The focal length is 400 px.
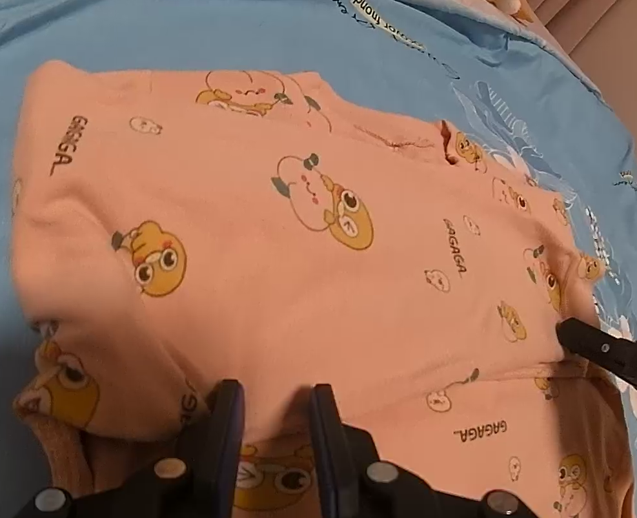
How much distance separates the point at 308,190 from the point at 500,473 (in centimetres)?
14.9

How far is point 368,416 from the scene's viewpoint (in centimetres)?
12.8

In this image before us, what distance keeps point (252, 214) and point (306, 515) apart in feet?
0.325

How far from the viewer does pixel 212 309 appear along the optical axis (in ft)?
0.370

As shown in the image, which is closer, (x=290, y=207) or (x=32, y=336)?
(x=32, y=336)

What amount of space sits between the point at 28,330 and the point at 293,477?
0.092 m

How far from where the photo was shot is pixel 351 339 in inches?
5.16

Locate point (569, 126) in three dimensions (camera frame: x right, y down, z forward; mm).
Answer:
(404, -218, 517)

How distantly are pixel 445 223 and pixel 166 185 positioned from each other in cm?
13.9

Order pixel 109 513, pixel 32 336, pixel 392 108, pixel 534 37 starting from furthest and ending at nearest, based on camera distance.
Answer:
pixel 534 37 → pixel 392 108 → pixel 32 336 → pixel 109 513

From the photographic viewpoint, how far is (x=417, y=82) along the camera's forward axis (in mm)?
305

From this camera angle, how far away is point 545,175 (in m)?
0.360

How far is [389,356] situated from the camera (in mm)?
136

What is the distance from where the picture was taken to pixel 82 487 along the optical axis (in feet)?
0.253

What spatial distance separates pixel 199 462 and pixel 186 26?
22.8cm

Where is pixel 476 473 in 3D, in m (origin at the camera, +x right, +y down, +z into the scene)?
(0.068, 0.087, 0.138)

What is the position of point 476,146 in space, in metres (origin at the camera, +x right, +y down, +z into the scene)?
(0.119, -0.086, 0.273)

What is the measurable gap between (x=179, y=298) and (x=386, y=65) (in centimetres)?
26.9

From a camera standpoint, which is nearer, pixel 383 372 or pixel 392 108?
pixel 383 372

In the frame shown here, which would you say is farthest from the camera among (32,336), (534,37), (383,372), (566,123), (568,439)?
(566,123)

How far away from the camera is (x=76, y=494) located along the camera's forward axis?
7.5cm

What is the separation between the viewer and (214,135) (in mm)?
145
